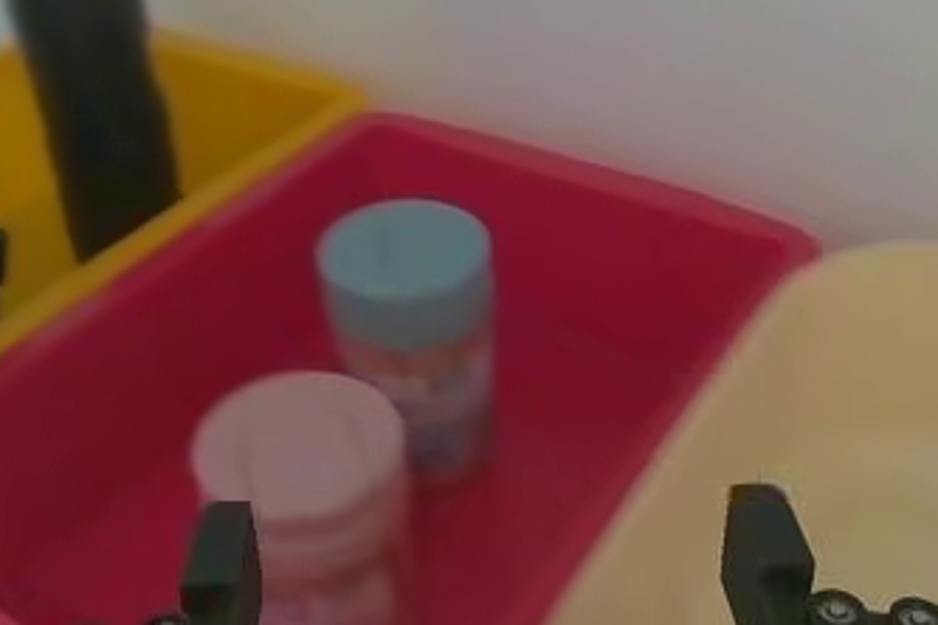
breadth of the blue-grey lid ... 5 cm.
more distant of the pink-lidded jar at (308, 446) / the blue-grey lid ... The blue-grey lid.
